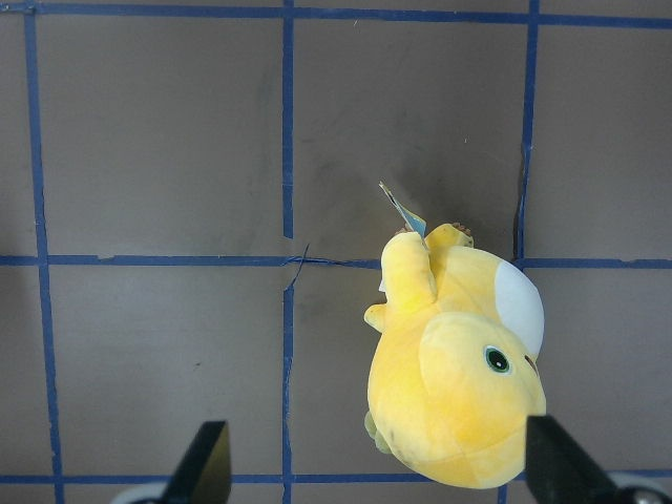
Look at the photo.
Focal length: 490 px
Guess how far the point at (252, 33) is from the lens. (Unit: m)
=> The depth is 0.452 meters.
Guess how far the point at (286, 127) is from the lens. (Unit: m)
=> The depth is 0.463 meters.
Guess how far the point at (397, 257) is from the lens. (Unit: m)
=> The depth is 0.366 meters.
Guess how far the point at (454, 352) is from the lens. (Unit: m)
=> The depth is 0.304 meters.
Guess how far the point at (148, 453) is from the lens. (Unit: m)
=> The depth is 0.504 meters.
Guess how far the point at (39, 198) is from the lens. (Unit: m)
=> The depth is 0.469 meters.
